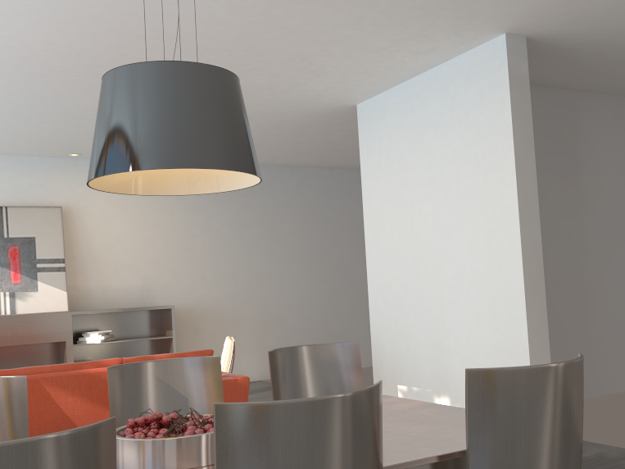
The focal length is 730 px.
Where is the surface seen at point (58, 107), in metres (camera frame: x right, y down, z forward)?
(-2.45, -1.22, 7.20)

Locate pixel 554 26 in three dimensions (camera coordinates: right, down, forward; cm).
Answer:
(186, -160, 553)

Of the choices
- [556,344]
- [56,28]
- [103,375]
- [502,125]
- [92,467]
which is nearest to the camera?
[92,467]

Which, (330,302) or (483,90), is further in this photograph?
(330,302)

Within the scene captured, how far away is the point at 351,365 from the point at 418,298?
10.9ft

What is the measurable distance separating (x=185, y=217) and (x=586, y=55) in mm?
5928

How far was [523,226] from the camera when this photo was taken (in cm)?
552

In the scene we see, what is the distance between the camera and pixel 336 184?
11.5m

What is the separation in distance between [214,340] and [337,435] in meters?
8.73

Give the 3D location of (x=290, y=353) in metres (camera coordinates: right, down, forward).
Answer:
(-0.10, 0.56, 3.41)

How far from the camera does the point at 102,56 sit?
5793 mm

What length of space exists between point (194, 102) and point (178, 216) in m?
8.11

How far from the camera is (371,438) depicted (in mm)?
1820

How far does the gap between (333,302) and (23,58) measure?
651cm

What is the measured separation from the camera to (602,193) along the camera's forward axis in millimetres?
7501

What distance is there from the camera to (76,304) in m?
9.48

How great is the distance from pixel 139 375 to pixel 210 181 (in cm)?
93

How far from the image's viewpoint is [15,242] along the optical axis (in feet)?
29.6

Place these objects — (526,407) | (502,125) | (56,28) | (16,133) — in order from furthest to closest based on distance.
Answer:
(16,133)
(502,125)
(56,28)
(526,407)

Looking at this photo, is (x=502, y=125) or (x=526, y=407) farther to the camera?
(x=502, y=125)

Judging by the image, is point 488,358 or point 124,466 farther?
point 488,358

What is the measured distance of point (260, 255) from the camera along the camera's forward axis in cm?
1074

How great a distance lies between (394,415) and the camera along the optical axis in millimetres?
2845
